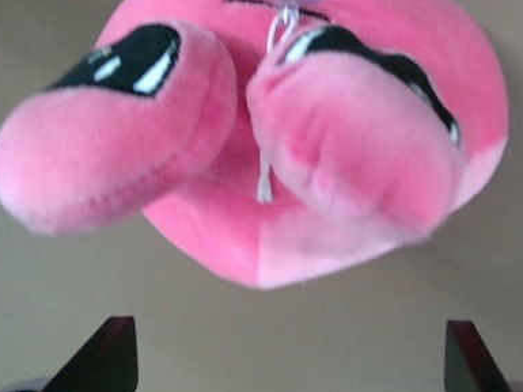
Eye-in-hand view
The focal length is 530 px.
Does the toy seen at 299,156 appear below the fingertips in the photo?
no

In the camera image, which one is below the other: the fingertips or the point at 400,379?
the point at 400,379

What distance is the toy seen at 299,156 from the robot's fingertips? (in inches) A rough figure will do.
3 in

